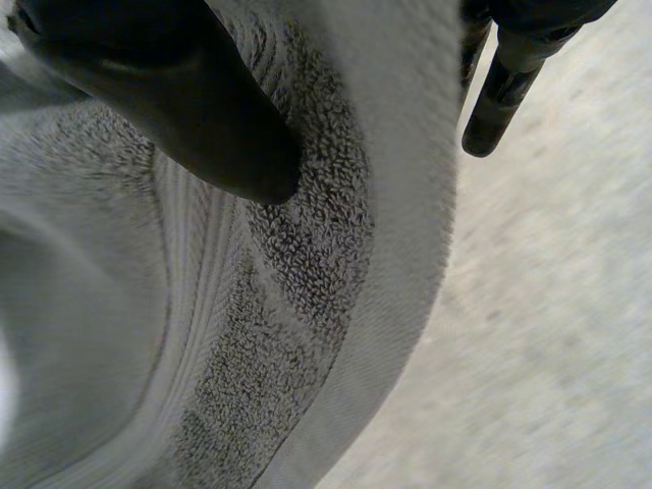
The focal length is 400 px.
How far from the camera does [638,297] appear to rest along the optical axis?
55.6 centimetres

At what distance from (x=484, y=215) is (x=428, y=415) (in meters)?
0.302

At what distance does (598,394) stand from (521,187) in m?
0.306

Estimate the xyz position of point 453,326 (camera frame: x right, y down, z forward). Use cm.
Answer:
(18.7, 12.2, 57.0)

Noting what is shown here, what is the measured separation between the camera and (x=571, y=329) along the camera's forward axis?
55.4 cm

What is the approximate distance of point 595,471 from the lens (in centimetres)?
50.5

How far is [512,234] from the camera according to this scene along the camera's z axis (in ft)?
1.966

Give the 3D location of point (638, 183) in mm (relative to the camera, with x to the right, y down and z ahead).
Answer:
(478, -87, 601)

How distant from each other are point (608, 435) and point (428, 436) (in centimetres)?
23.0

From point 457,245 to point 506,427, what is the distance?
0.256m

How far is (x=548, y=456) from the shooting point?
0.514m

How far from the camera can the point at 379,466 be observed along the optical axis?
528 millimetres

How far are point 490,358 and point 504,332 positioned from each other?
1.64 inches

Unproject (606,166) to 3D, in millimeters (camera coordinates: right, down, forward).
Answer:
(439, -115, 614)

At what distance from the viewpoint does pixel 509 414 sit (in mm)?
532

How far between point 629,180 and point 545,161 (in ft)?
0.402

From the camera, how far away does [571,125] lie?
0.639 m

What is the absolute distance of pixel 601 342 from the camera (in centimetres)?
54.5
